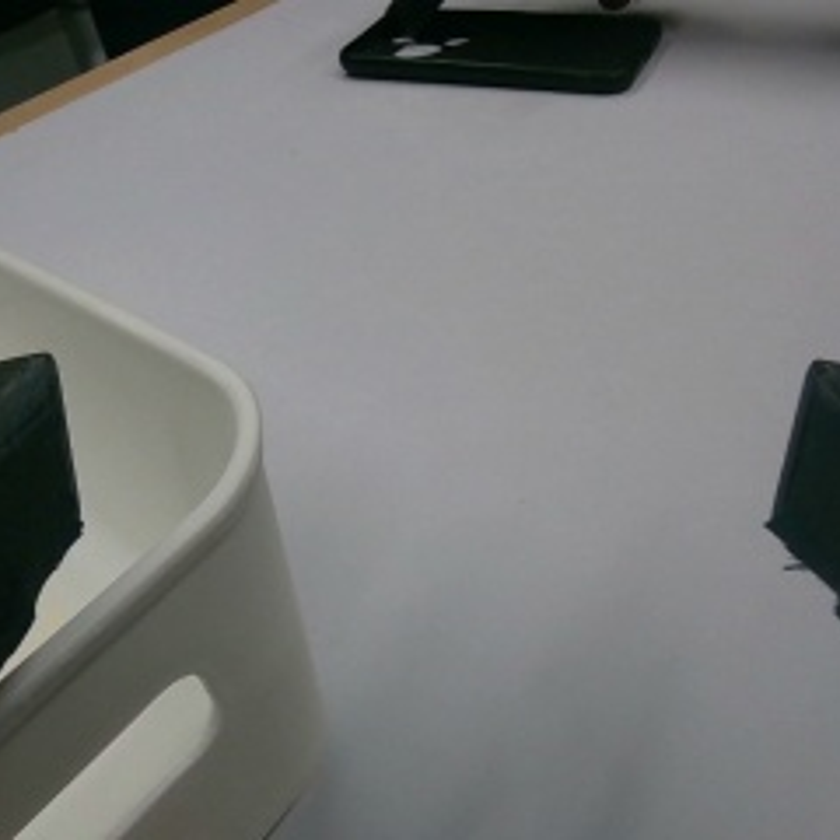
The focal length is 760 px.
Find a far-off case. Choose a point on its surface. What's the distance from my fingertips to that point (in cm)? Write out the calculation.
Where the fingertips would meet: at (438, 433), depth ≈ 11.2 cm
Far-off case: at (505, 54), depth ≈ 41.0 cm
Forward = object depth - fingertip depth = 41.0 - 11.2 = 29.8 cm
Right of the fingertips ≈ 6.3 cm
Down from the fingertips ≈ -20.0 cm
Total distance = √(forward² + right² + down²) = √(29.8² + 6.3² + (-20.0)²) = 36.4 cm
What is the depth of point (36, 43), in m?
1.66
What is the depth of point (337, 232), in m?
0.32
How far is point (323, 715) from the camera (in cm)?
16.8
